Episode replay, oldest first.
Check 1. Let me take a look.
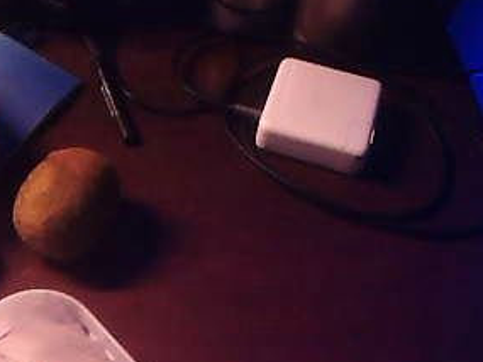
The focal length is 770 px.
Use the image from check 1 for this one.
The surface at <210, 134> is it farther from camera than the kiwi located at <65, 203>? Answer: yes
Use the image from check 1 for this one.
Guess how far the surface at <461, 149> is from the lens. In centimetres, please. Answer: ~58.7 cm
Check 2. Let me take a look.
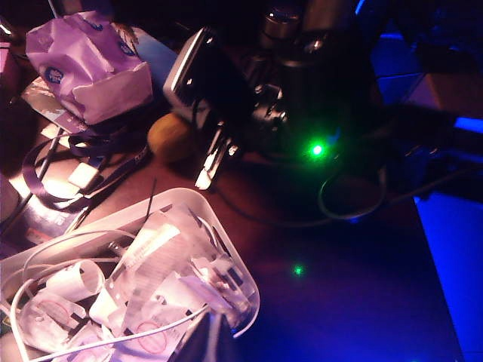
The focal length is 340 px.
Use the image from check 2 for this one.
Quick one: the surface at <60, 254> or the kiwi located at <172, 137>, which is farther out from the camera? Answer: the kiwi located at <172, 137>
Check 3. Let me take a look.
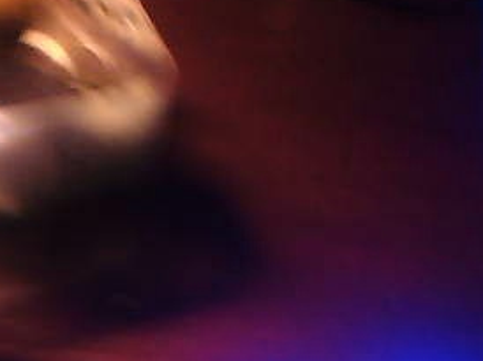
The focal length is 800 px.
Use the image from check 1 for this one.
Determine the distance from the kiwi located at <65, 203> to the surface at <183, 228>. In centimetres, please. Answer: ~9.3 cm
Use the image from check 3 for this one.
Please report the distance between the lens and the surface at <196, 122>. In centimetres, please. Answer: ~55.4 cm
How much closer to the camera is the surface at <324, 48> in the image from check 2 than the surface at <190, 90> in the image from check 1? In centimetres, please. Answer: 31.4 cm
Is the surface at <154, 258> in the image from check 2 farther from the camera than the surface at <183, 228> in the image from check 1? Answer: no
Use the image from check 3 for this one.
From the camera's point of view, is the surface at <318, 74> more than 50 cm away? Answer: yes
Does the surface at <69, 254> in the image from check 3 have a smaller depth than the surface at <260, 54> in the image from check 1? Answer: yes
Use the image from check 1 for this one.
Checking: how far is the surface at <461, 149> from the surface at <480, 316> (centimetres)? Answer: ~14.3 cm
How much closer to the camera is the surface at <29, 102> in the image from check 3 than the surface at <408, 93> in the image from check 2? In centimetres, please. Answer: 18.5 cm
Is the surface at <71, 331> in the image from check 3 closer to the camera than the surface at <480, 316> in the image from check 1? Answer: yes
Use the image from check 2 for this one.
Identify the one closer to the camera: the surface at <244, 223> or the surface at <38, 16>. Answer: the surface at <244, 223>
